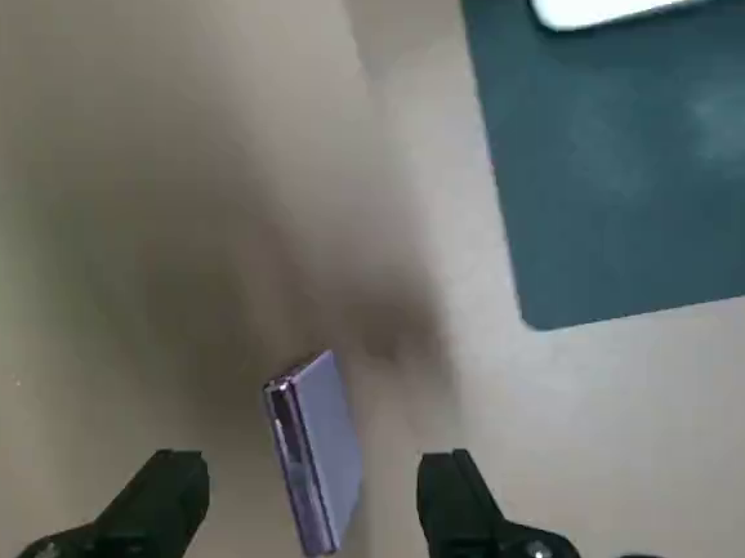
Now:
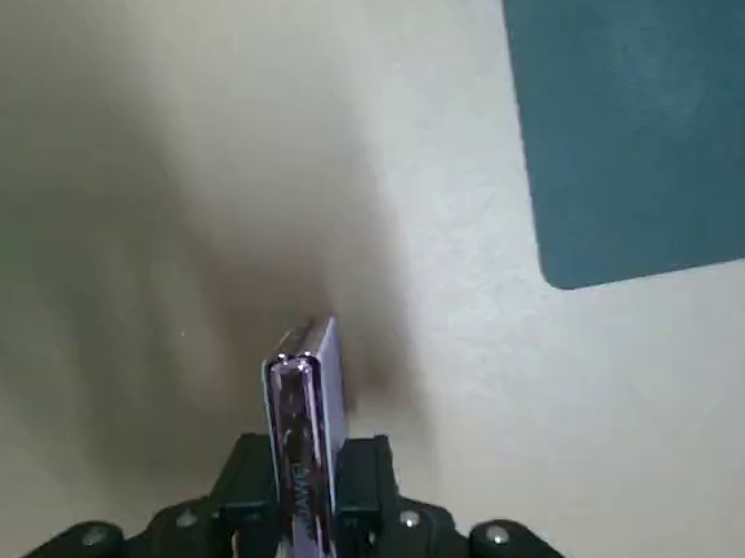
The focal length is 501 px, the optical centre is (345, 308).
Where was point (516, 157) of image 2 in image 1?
[497, 230]
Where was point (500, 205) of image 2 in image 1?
[486, 266]
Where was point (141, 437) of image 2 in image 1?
[216, 443]
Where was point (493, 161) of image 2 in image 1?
[479, 233]
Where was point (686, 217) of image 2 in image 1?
[638, 273]
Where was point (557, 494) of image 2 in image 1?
[542, 497]
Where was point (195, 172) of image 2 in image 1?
[257, 245]
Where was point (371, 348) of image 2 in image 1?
[389, 377]
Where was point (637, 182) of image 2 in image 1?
[595, 246]
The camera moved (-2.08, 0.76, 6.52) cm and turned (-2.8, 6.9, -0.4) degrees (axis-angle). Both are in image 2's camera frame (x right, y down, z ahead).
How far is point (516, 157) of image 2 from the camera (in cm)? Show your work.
In image 1: (497, 230)
Lens distortion: small
Without the rotation = (497, 230) rotated by (2.8, -6.9, 0.4) degrees = (435, 208)
Parallax in x = 435 - 516 = -81 px
Pixels from centre = 435 - 345 = 90 px
Depth = (focal length * move right - pixels from centre * move ahead) / parallax = (501 * (-2.08) - 90 * 6.52) / (-81) = (-1042.08 - 586.8) / (-81) = -1628.88 / (-81) = 20.1 cm
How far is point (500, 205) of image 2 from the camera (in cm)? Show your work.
In image 1: (486, 266)
Lens distortion: small
Without the rotation = (486, 266) rotated by (2.8, -6.9, 0.4) degrees = (424, 243)
Parallax in x = 424 - 500 = -76 px
Pixels from centre = 424 - 345 = 79 px
Depth = (focal length * move right - pixels from centre * move ahead) / parallax = (501 * (-2.08) - 79 * 6.52) / (-76) = (-1042.08 - 515.08) / (-76) = -1557.16 / (-76) = 20.5 cm
